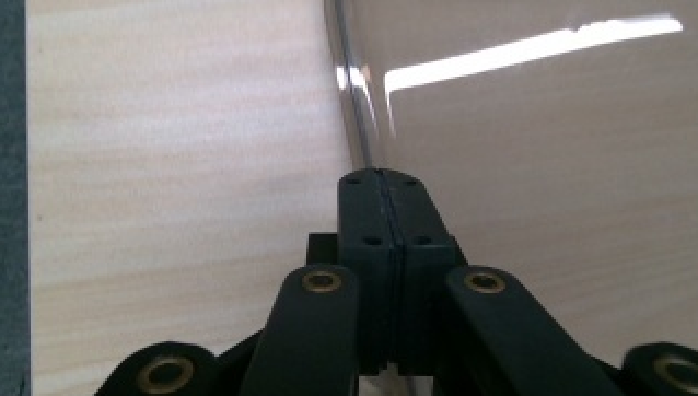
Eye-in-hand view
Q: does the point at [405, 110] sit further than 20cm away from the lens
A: no
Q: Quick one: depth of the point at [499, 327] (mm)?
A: 65mm
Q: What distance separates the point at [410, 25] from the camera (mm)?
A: 145mm
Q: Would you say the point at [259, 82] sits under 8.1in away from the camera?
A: yes
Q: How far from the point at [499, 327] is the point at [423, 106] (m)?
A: 0.088m
